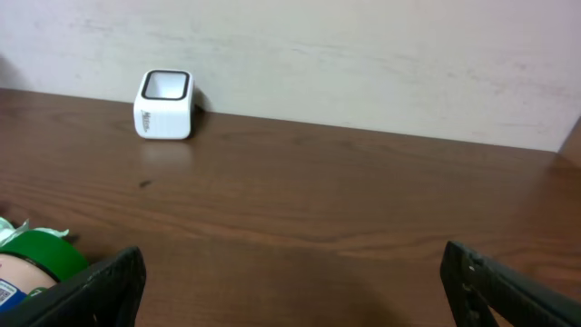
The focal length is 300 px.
Input: Which direction should the green Knorr lid be pushed, away from the camera or toward the camera, so it ends up the same distance from the lens as the white barcode scanner?
1. toward the camera
2. away from the camera
Output: 2.
Input: Would the test x > width / 2 evaluate to true for the green Knorr lid?
1. yes
2. no
Output: 2.
Input: Suppose a laser rangefinder on the camera measures both. Which reflection returns later, the white barcode scanner or the green Knorr lid?
1. the white barcode scanner
2. the green Knorr lid
Output: 1.
Input: When the white barcode scanner is dragged toward the photo's centre, which side of it leads, left or right?
1. left
2. right
Output: 2.
